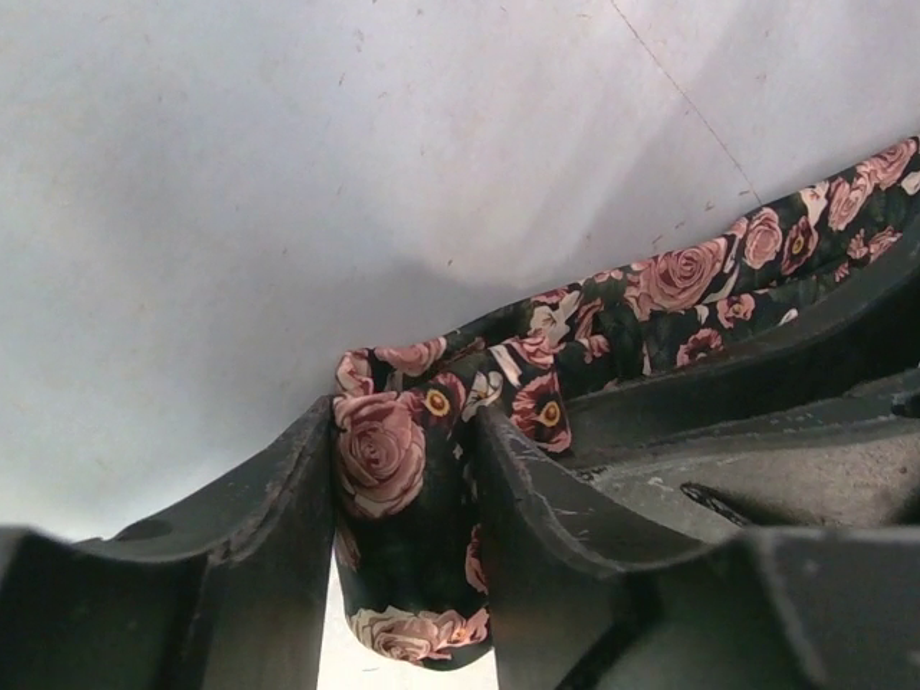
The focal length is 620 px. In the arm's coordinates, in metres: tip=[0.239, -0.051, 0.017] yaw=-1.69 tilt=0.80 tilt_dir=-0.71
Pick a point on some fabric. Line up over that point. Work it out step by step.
Fabric: at (403, 488)
Going straight down, the gripper lands at: (402, 419)
Gap right in the picture ~ -0.013 m
Gap up in the picture ~ -0.005 m
Picture right, in the arm's axes = (cos(yaw), sin(yaw)) = (cos(-1.69), sin(-1.69)) = (-0.119, -0.993)
Picture up, in the arm's axes = (-sin(yaw), cos(yaw)) = (0.993, -0.119)
Move = gap right * picture right + gap up * picture up = -0.013 * (-0.119, -0.993) + (-0.005) * (0.993, -0.119) = (-0.003, 0.014) m
New position = tip + move = (0.239, -0.051) + (-0.003, 0.014) = (0.236, -0.037) m
Distance to move = sqrt((-0.003)**2 + 0.014**2) = 0.014 m
Lined up to begin with (within 0.02 m)? 0.014 < 0.02, so yes
